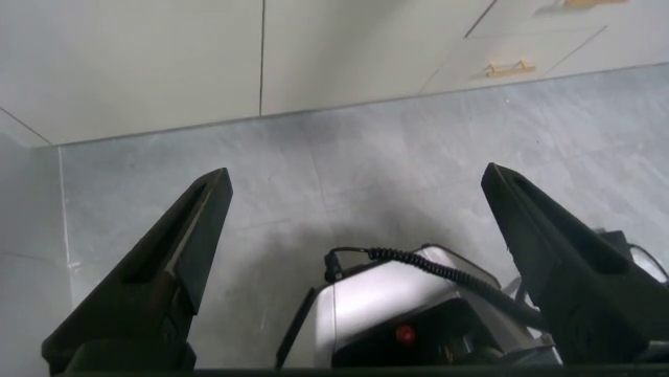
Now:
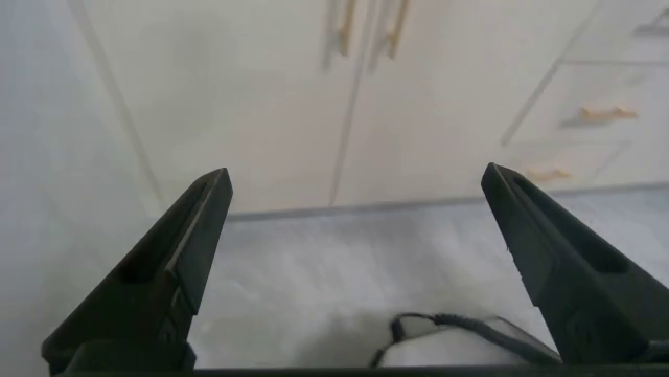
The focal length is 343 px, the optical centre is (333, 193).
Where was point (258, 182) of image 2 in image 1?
[156, 99]
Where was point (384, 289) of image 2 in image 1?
[324, 201]
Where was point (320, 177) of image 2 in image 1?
[238, 87]
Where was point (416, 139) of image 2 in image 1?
[358, 36]
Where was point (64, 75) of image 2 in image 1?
out of view
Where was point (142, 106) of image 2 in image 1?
out of view
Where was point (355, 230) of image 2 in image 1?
[293, 136]
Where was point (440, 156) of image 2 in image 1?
[389, 54]
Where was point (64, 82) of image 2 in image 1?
out of view
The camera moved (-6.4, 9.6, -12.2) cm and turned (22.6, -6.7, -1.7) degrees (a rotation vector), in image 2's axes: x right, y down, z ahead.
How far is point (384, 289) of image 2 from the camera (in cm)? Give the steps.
In image 1: (324, 201)
Lens distortion: small
With the camera's turn undone = (324, 201) rotated by (-22.6, 6.7, 1.7) degrees = (363, 346)
Disparity in y = 346 - 289 = 57 px
Pixels from centre = 346 - 193 = 153 px
Depth = (focal length * move down - pixels from centre * move ahead) / disparity = (343 * 9.6 - 153 * (-12.2)) / 57 = (3292.8 - (-1866.6)) / 57 = 5159.4 / 57 = 90.5 cm
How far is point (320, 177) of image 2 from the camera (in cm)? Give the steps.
In image 1: (238, 87)
Lens distortion: small
With the camera's turn undone = (238, 87) rotated by (-22.6, 6.7, 1.7) degrees = (284, 225)
Disparity in y = 225 - 177 = 48 px
Pixels from centre = 225 - 193 = 32 px
Depth = (focal length * move down - pixels from centre * move ahead) / disparity = (343 * 9.6 - 32 * (-12.2)) / 48 = (3292.8 - (-390.4)) / 48 = 3683.2 / 48 = 76.7 cm
